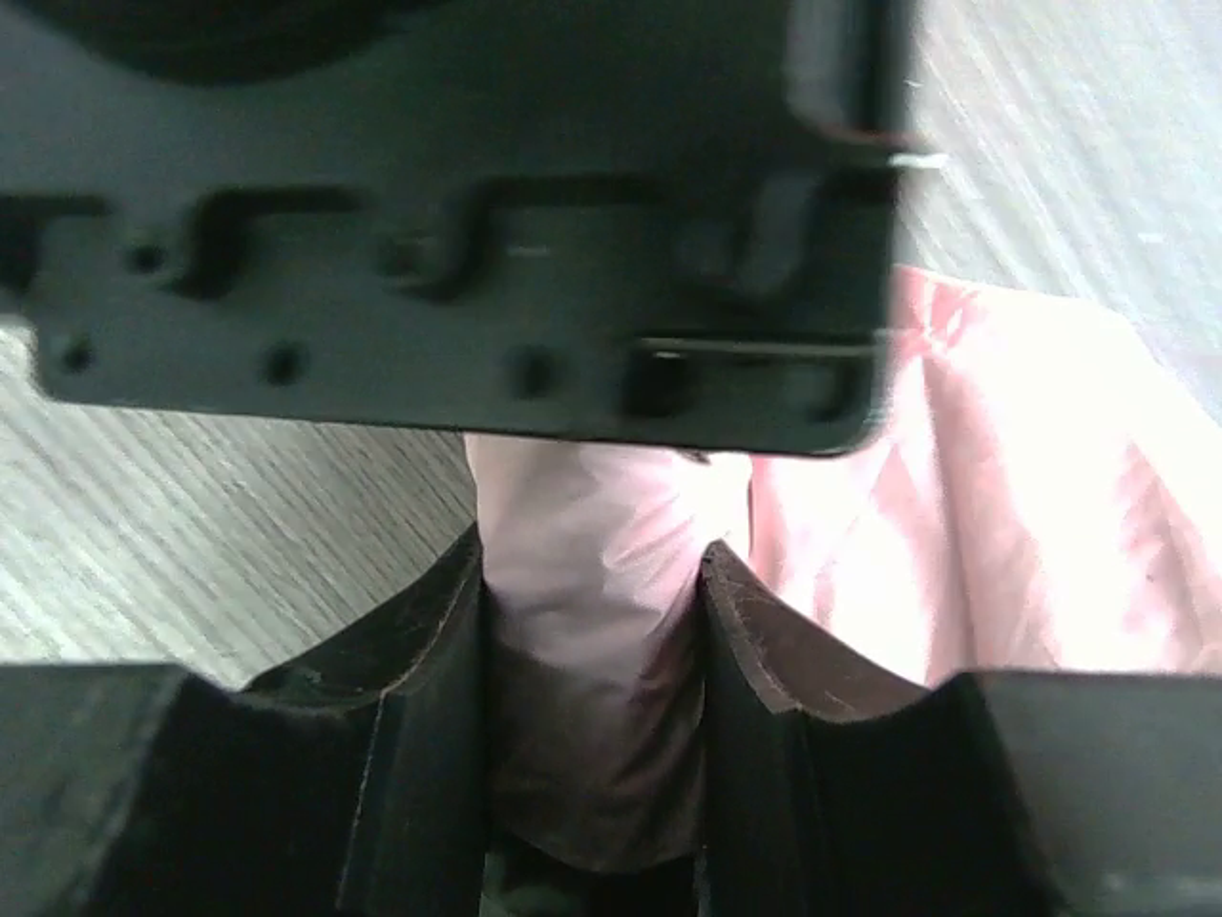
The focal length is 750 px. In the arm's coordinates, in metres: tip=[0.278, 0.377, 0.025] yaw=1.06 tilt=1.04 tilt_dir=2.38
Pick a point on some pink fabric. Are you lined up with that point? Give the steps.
Pink fabric: pixel (1024, 520)
Where the gripper would land, going straight down: (599, 547)
Offset right in the picture ≈ 0.122 m
Offset up in the picture ≈ 0.007 m
Picture right, in the arm's axes = (cos(yaw), sin(yaw)) = (cos(1.06), sin(1.06)) = (0.489, 0.872)
Picture up, in the arm's axes = (-sin(yaw), cos(yaw)) = (-0.872, 0.489)
Move = offset right × picture right + offset up × picture up = 0.122 × (0.489, 0.872) + 0.007 × (-0.872, 0.489) = (0.054, 0.110) m
New position = tip + move = (0.278, 0.377) + (0.054, 0.110) = (0.332, 0.487) m
Length of the move = √(0.054² + 0.110²) = 0.123 m
Lined up (within 0.02 m)? 0.123 ≥ 0.02, so no
